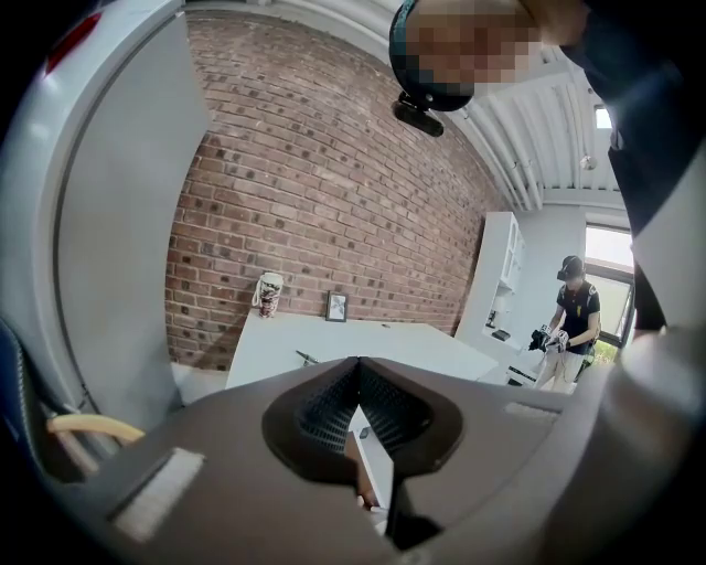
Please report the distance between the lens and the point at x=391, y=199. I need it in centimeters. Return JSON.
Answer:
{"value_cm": 87.1}
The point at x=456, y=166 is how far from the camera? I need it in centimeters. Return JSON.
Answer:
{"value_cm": 107.5}
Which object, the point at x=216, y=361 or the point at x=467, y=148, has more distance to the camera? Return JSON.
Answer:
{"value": "point at x=467, y=148"}
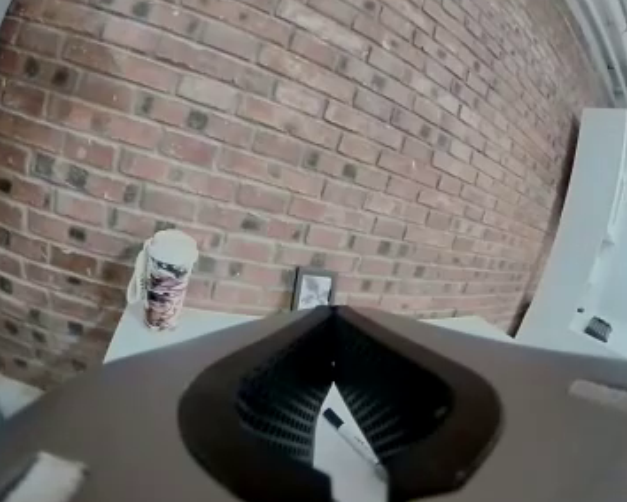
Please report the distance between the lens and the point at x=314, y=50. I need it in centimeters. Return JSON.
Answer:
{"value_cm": 45.6}
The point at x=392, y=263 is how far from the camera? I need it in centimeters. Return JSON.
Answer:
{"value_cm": 76.0}
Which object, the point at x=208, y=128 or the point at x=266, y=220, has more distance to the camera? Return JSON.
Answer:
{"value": "point at x=266, y=220"}
